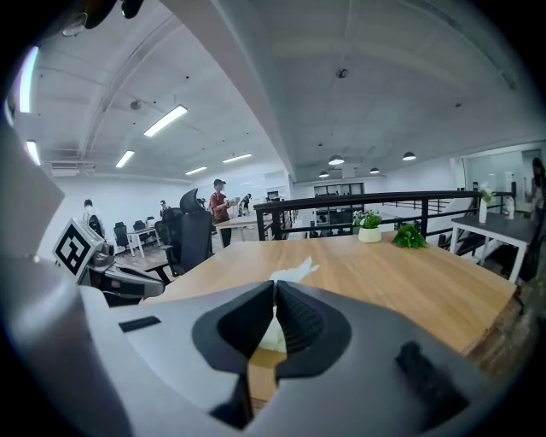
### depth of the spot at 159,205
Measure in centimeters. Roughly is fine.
434 centimeters.

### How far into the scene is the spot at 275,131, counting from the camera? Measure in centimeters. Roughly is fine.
188 centimeters.

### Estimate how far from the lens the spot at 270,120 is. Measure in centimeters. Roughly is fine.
159 centimeters.

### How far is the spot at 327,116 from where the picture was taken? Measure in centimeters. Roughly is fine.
307 centimeters.

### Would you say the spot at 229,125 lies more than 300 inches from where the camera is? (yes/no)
No.

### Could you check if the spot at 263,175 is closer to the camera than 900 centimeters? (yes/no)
Yes.

